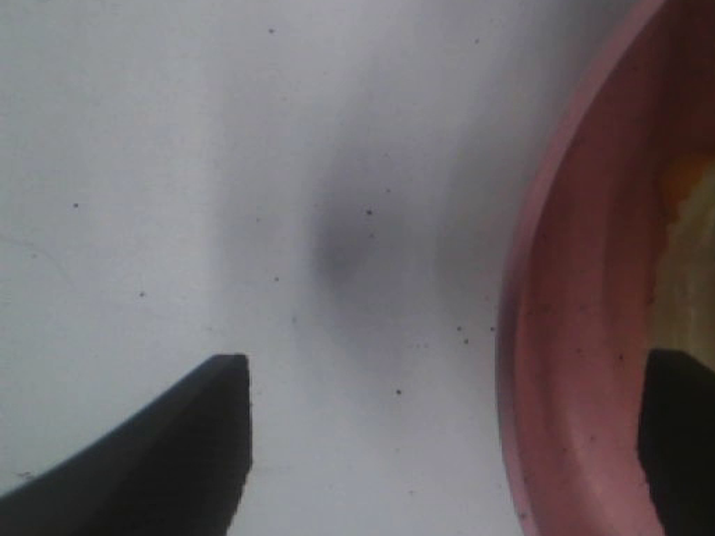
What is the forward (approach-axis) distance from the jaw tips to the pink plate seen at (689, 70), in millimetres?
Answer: 47 mm.
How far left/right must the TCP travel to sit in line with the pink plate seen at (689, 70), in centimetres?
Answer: Right: 5.2 cm.
